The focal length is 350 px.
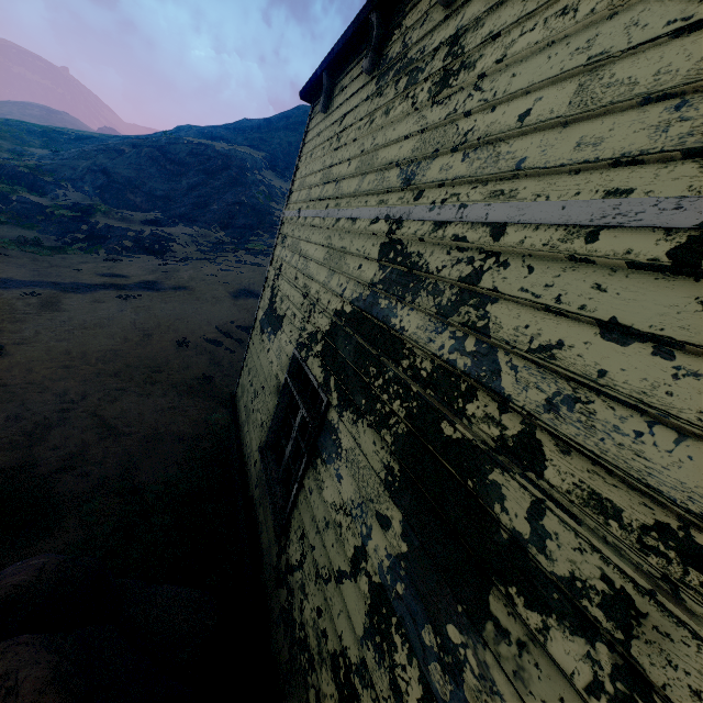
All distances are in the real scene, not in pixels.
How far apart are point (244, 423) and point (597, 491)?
231 inches

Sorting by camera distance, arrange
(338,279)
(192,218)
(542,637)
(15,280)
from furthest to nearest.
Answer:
(192,218) → (15,280) → (338,279) → (542,637)

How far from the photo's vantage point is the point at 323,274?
404 cm

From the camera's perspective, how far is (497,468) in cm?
149

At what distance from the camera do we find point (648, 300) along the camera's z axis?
1128 mm

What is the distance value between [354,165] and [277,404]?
2.97 meters

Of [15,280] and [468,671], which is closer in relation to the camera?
[468,671]

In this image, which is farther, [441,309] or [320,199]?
[320,199]

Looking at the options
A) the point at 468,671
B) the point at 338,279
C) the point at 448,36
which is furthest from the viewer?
the point at 338,279

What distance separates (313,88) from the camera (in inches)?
235

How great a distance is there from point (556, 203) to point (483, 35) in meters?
1.51

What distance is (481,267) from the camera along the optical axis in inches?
71.6

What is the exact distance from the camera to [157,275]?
16094mm

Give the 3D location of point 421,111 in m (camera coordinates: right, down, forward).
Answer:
(0.54, -1.87, 2.74)

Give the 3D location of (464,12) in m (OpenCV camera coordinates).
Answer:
(0.79, -2.37, 2.46)

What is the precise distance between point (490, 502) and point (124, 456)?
6985 millimetres

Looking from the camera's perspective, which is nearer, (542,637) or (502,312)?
(542,637)

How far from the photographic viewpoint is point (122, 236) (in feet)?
67.8

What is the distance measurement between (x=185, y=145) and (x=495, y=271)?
1464 inches

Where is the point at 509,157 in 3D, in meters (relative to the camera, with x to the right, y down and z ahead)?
(0.81, -0.99, 1.80)

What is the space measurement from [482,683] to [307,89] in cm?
755

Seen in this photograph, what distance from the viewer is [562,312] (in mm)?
1370

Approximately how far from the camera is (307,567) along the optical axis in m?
2.91
